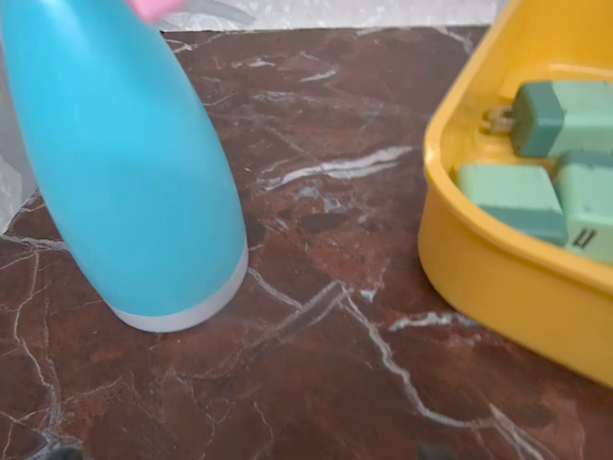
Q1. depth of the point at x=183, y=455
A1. 14.2 centimeters.

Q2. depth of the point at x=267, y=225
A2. 22.2 centimeters.

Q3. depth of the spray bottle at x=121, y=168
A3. 11.9 centimeters.

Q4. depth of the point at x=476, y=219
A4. 13.4 centimeters.

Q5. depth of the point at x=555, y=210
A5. 18.6 centimeters.

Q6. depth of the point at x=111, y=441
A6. 14.4 centimeters.

